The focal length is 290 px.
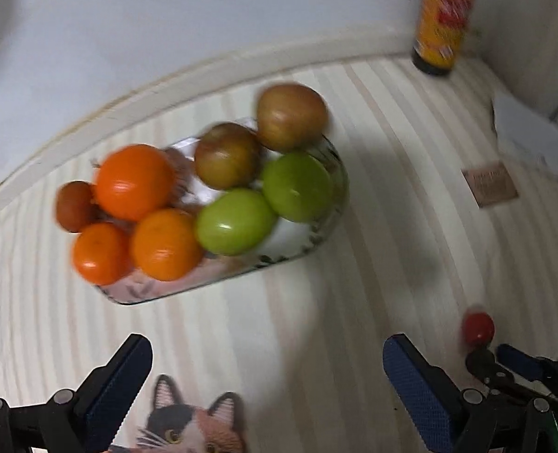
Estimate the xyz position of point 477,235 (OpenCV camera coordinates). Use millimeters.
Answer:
(198, 4, 234)

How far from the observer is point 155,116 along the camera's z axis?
13.41 inches

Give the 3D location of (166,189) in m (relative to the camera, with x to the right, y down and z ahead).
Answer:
(-0.099, -0.034, 0.238)

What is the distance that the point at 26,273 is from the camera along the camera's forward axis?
283 mm

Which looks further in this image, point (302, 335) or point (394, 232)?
point (394, 232)

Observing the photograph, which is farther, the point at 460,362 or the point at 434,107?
the point at 434,107

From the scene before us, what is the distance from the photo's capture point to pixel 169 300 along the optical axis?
24.7 cm

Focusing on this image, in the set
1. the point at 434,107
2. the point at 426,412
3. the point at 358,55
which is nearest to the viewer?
the point at 426,412

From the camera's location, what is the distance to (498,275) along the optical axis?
0.710ft

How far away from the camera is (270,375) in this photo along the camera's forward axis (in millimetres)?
213

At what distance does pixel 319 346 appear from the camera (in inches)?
8.56

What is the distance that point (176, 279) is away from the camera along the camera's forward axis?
0.22 meters

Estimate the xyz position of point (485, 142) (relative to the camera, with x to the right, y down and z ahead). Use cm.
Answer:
(25.3, -11.0, 27.2)

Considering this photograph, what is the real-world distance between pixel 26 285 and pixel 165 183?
283mm

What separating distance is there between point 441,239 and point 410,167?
8.0 cm

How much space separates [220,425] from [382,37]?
1.602ft

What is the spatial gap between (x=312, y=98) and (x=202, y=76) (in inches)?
6.98

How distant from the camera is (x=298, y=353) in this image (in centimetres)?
21.8

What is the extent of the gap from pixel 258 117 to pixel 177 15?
17.1cm

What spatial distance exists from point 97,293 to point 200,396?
0.16 metres

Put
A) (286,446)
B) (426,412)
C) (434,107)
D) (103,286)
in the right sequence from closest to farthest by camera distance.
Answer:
1. (426,412)
2. (286,446)
3. (103,286)
4. (434,107)

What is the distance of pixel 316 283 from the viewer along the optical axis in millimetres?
237

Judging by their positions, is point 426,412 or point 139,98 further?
point 139,98
